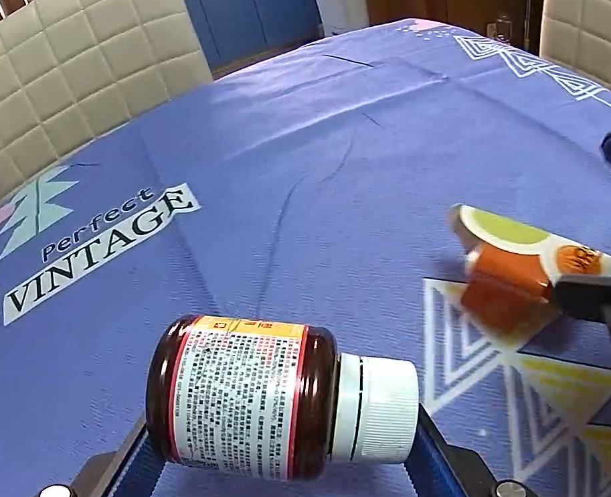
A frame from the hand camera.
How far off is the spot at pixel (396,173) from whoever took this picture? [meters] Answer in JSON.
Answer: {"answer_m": 0.26}
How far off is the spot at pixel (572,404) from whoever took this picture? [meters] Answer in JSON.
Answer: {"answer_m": 0.14}
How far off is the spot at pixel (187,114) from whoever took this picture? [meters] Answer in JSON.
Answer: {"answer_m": 0.39}
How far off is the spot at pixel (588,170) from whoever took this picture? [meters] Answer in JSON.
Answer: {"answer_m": 0.23}
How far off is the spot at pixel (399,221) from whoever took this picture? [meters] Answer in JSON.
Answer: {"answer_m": 0.22}
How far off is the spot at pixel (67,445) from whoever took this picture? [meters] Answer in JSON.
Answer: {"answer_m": 0.16}
